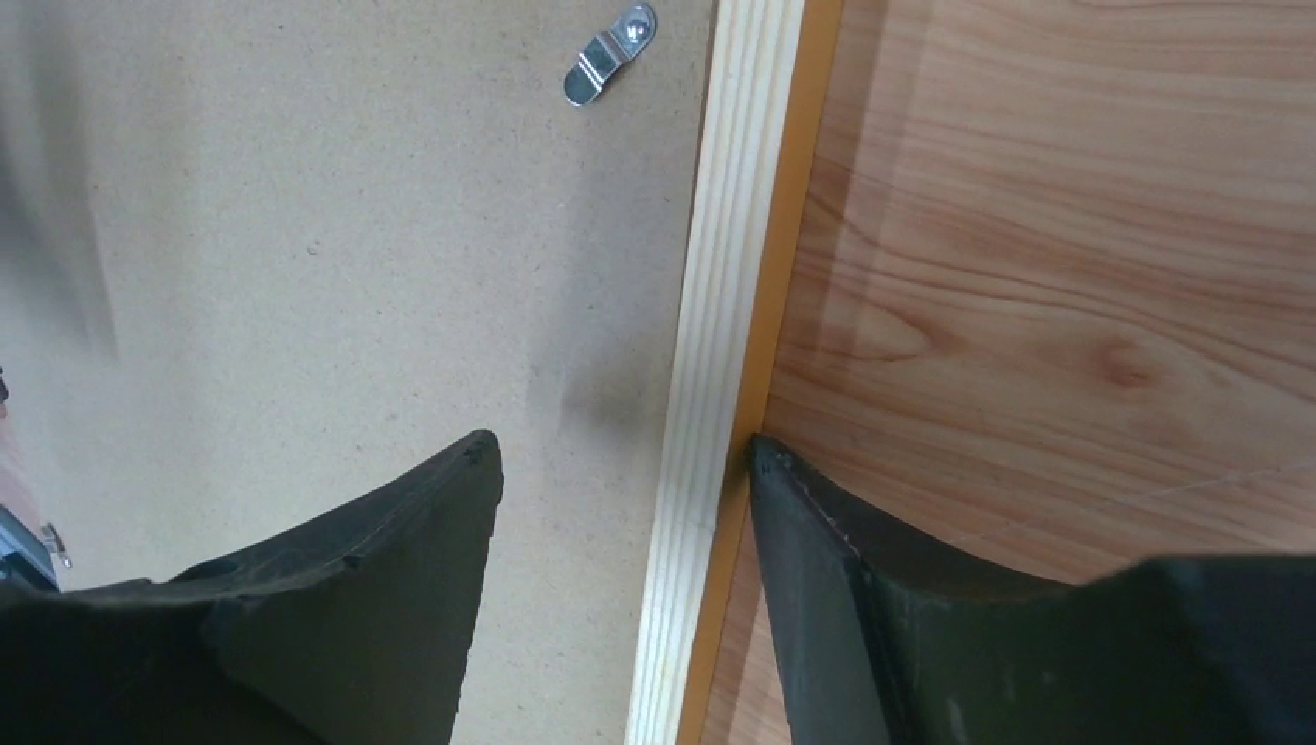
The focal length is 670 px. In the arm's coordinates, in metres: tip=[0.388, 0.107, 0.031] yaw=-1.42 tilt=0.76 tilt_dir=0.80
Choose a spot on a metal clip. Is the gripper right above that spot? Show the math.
Metal clip: at (615, 47)
Going straight down, the gripper lands at: (641, 438)
Gap right in the image: about -0.002 m
Gap up in the image: about 0.082 m
Image right, in the arm's axes = (cos(yaw), sin(yaw)) = (cos(-1.42), sin(-1.42)) = (0.150, -0.989)
Image up, in the arm's axes = (-sin(yaw), cos(yaw)) = (0.989, 0.150)
Move = gap right * image right + gap up * image up = -0.002 * (0.150, -0.989) + 0.082 * (0.989, 0.150) = (0.081, 0.014) m
New position = tip + move = (0.388, 0.107) + (0.081, 0.014) = (0.469, 0.121) m
Distance to move = sqrt(0.081^2 + 0.014^2) = 0.082 m
Lined up (within 0.02 m)? 0.082 >= 0.02, so no
